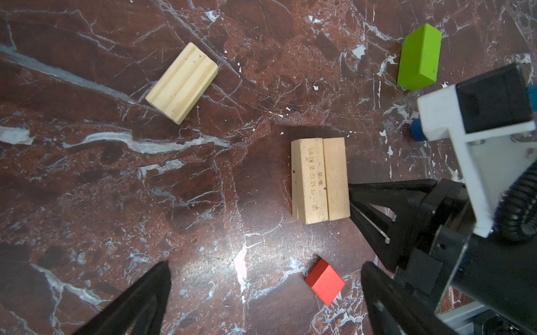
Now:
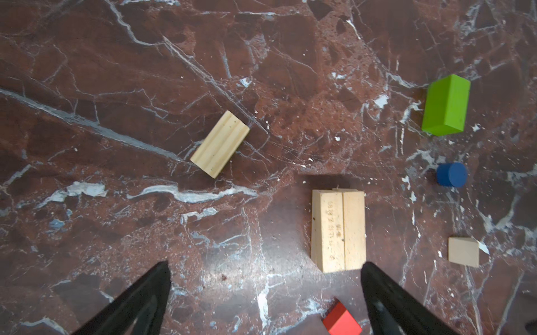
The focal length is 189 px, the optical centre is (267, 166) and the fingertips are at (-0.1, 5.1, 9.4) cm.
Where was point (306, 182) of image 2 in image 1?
[284, 134]
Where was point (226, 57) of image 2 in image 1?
out of view
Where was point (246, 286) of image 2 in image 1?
[221, 247]
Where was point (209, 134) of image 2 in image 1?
[168, 69]
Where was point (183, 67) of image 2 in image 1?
out of view
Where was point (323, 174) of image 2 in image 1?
[302, 125]
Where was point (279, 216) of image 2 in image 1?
[255, 170]
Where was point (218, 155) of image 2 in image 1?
[181, 95]
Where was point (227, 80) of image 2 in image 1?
[189, 11]
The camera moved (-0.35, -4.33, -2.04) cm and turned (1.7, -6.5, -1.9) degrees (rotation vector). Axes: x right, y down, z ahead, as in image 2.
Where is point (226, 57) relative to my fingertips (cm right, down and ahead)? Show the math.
Match in image 1: out of view, so can't triangulate
Depth ≈ 20.7 cm
Right of the camera ≈ -4.5 cm
Down from the camera ≈ -11.2 cm
From the fingertips = (right, down, depth) - fingertips = (-4.5, -11.2, 20.7) - (-0.1, 5.1, 9.4) = (-4.4, -16.3, 11.3) cm
Between the fingers? no
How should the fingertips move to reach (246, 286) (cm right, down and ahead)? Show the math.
Match in image 1: (221, 247)
Lens distortion: small, but non-square pixels can throw off triangulation
Depth ≈ 20.3 cm
Right of the camera ≈ -2.2 cm
Down from the camera ≈ 12.0 cm
From the fingertips = (right, down, depth) - fingertips = (-2.2, 12.0, 20.3) - (-0.1, 5.1, 9.4) = (-2.1, 6.9, 10.9) cm
Between the fingers? no
